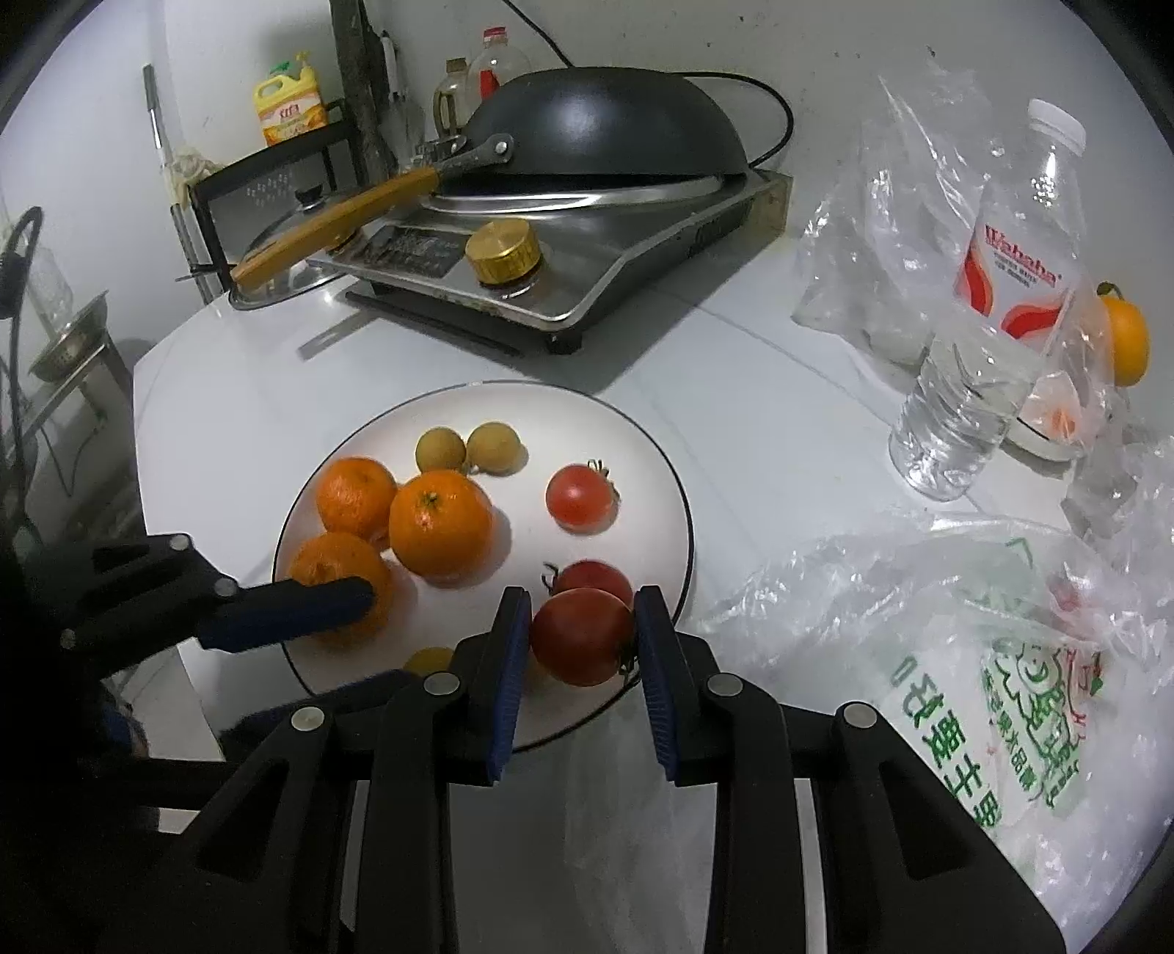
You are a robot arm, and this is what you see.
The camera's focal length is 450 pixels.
Down or up in the picture: which way must the tomato located at <580, 634> go to end up at the plate located at <560, 425>?
A: down
B: up
=> B
Is the plate located at <560, 425> positioned nearer to the camera than the tomato located at <580, 634>, or farther away from it? Choose closer or farther.
A: farther
B: closer
=> A
Does the tomato located at <580, 634> have a width larger than 0.04 m?
A: No
B: Yes
=> A
